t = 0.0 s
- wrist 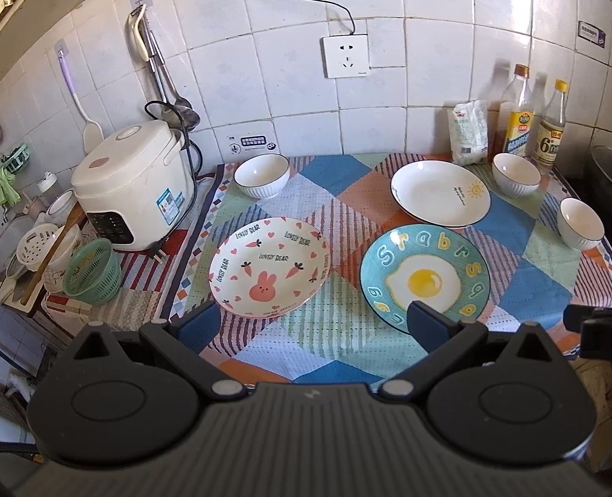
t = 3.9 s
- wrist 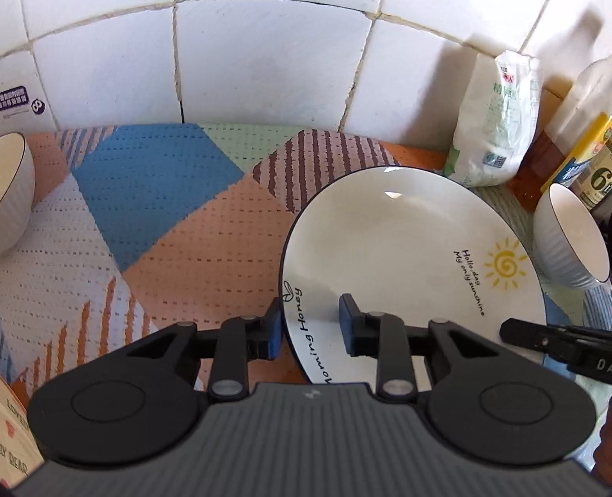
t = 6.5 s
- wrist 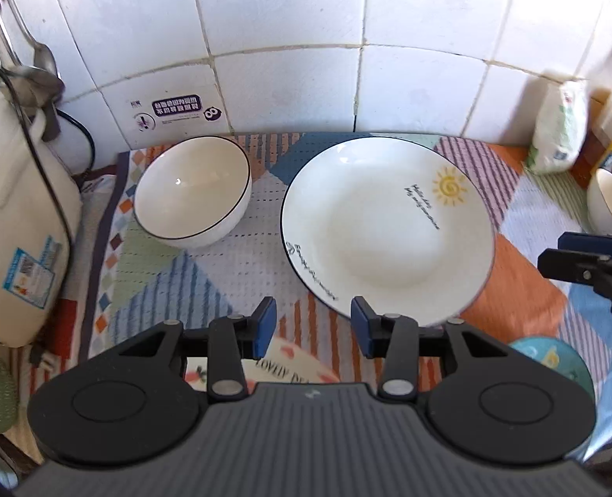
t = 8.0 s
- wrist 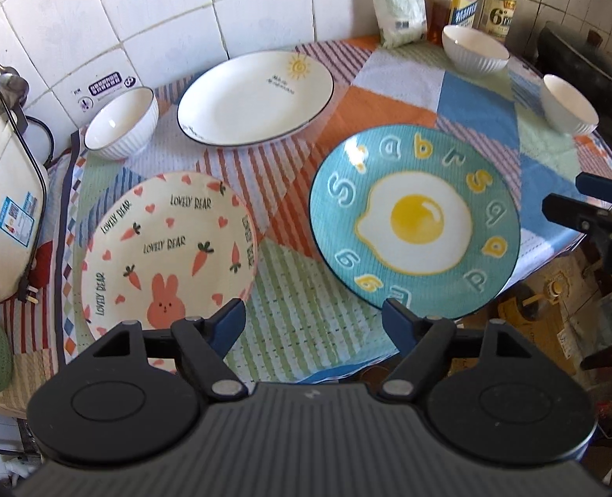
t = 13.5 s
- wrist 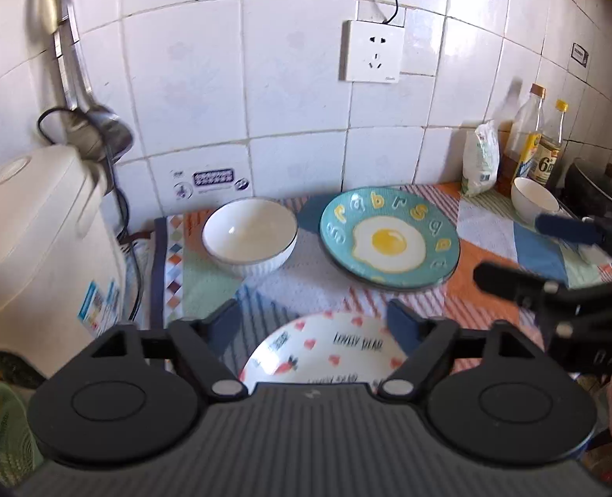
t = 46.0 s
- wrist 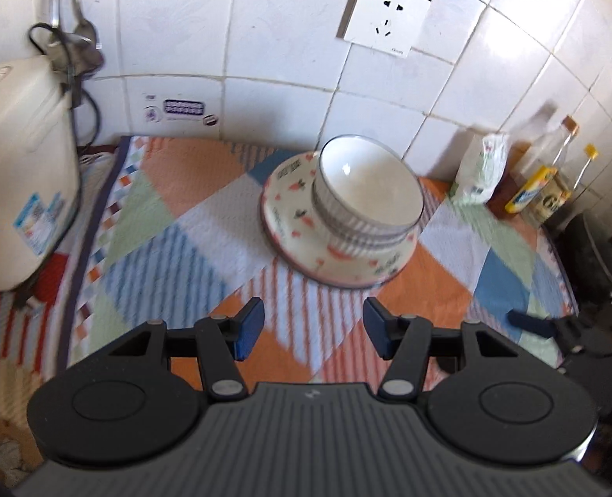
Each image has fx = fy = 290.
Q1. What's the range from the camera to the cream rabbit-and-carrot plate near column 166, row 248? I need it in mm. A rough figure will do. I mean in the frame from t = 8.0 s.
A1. 270 millimetres.

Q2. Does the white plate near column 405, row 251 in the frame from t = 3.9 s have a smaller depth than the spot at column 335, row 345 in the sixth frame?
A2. Yes.

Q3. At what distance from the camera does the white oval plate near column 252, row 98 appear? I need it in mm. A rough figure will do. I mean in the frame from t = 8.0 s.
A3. 349 millimetres.

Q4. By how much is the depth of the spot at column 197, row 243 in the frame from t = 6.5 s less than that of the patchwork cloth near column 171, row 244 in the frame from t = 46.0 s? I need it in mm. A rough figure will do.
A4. 75 millimetres.

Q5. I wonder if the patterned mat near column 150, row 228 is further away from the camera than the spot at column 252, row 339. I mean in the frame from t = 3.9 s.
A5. Yes.

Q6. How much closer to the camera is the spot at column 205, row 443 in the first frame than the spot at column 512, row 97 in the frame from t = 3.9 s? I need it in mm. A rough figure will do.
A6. 135 millimetres.

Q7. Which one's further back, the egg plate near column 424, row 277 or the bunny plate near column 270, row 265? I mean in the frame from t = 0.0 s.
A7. The bunny plate.

